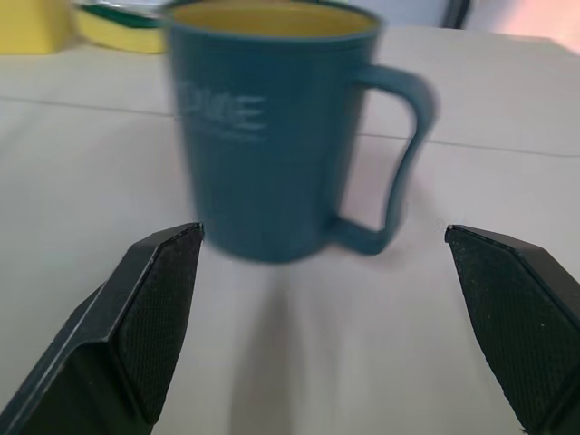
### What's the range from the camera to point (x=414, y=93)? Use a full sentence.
From the viewpoint of this photo, point (x=414, y=93) is 4.8 in away.

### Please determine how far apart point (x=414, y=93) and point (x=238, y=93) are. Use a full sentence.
Taking depth into account, point (x=414, y=93) and point (x=238, y=93) are 2.3 in apart.

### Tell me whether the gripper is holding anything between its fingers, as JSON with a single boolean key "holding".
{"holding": false}

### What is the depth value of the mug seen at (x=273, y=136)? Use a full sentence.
The z-distance from the camera to the mug seen at (x=273, y=136) is 4.7 in.

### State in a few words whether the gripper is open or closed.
Open

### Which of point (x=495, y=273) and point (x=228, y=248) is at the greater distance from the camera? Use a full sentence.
In terms of distance to the camera, between point (x=495, y=273) and point (x=228, y=248) the larger belongs to point (x=228, y=248).

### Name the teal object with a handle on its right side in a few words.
A mug

